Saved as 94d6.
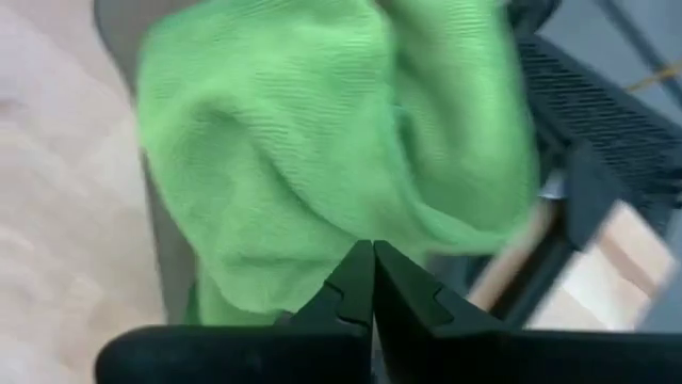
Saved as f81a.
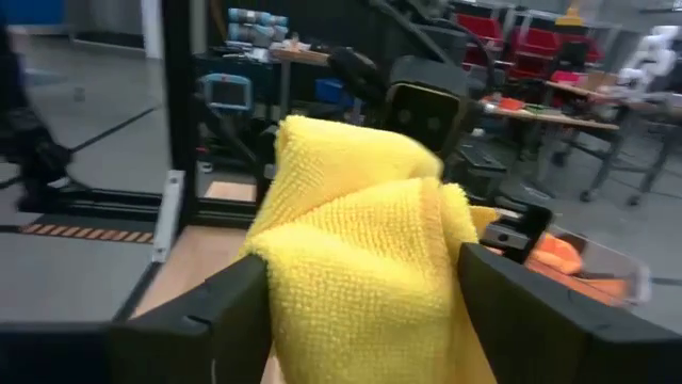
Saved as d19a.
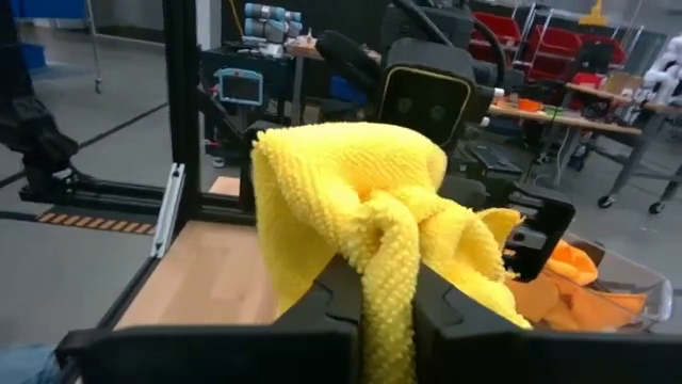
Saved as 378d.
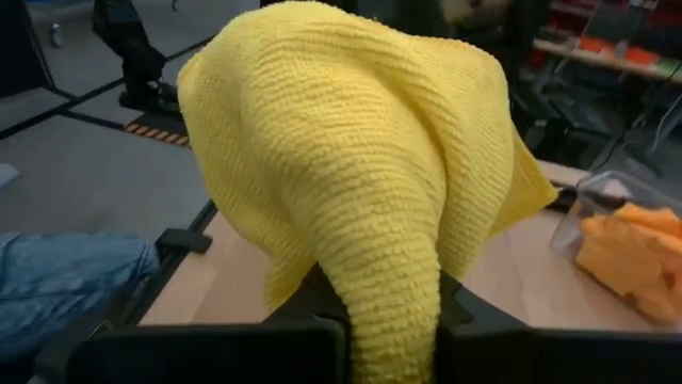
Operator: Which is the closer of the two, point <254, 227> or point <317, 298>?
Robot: point <317, 298>
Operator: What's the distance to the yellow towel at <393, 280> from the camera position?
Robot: ~7 centimetres
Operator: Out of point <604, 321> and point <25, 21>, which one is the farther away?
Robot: point <25, 21>
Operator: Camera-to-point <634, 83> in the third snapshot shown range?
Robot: ~309 centimetres
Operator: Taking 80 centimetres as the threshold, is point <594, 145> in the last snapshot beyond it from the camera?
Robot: yes
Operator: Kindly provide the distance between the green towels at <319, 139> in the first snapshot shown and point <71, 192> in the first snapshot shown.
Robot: ~16 centimetres
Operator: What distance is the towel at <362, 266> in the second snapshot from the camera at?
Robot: ~9 centimetres
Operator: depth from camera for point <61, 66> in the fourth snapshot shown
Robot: ~254 centimetres
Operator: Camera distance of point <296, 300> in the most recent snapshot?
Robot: ~7 centimetres
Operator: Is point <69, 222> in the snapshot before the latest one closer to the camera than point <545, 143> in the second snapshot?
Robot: yes
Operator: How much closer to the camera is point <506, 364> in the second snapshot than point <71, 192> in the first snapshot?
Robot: 11 centimetres
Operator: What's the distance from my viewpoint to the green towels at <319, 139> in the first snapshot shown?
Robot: ~13 centimetres
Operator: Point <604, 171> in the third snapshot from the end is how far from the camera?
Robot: ~317 centimetres
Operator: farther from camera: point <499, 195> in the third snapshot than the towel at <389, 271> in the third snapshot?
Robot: yes
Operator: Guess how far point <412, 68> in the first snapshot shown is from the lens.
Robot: ~14 centimetres
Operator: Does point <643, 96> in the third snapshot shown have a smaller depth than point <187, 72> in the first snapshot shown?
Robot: no
